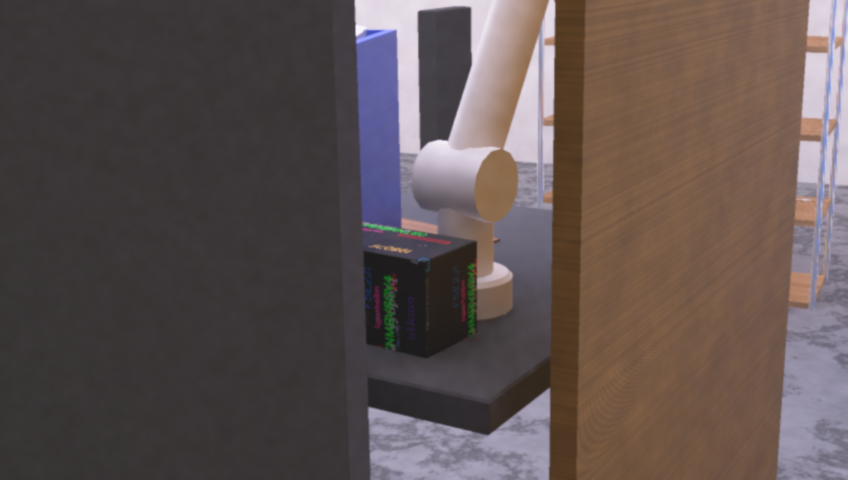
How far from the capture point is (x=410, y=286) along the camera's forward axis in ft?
2.851

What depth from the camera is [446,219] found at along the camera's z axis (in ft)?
3.119

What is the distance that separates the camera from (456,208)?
940mm

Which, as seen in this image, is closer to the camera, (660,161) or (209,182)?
(209,182)

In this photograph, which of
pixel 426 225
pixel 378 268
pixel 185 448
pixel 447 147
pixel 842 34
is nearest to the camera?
pixel 185 448

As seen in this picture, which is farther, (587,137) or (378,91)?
(378,91)

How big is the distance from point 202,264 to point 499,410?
26.1cm

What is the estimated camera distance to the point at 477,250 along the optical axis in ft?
3.128

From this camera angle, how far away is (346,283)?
608mm

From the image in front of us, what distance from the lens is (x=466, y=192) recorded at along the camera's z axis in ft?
3.022

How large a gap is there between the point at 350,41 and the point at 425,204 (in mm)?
388

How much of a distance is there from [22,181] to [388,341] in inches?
12.13

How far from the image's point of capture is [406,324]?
880 mm

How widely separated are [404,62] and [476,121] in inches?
164.28

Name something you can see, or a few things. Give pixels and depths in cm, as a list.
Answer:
- box (418, 289): 86.5 cm

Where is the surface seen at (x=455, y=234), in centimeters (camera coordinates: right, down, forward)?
(2.6, -0.5, 94.9)

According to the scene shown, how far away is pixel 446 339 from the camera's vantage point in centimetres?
89.4

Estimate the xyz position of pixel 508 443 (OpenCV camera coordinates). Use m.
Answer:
(0.165, 0.396, 2.214)
